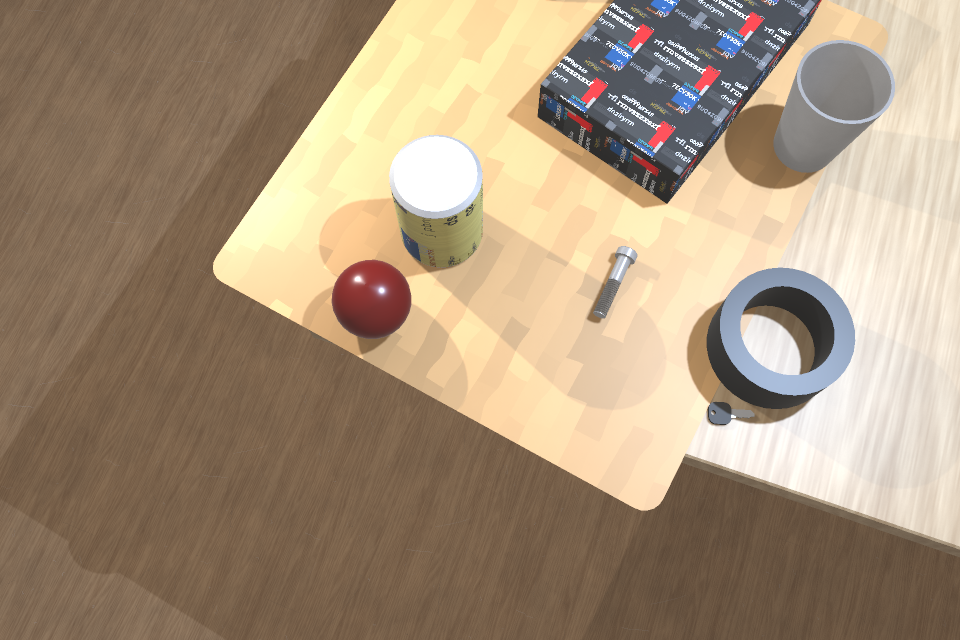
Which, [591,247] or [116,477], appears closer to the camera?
[591,247]

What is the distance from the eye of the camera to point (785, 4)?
0.83m

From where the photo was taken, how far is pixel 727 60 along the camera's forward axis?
2.664ft

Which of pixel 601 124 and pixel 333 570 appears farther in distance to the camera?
pixel 333 570

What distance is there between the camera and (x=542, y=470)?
4.739 feet

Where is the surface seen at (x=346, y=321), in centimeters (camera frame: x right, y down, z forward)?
(-10.9, 0.1, 74.6)

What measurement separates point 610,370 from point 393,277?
20.1 centimetres

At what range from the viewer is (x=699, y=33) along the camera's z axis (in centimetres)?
82.1

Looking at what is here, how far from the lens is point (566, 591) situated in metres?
1.39

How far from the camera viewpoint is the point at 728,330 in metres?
0.74

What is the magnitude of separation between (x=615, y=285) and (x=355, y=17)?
1133 mm

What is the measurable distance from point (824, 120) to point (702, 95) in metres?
0.11

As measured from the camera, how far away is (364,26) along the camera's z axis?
5.624ft

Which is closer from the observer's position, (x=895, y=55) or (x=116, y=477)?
(x=895, y=55)

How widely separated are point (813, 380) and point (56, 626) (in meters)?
1.19

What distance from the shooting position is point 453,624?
4.499 feet

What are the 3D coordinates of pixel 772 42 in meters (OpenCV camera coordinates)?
(0.262, -0.249, 0.818)
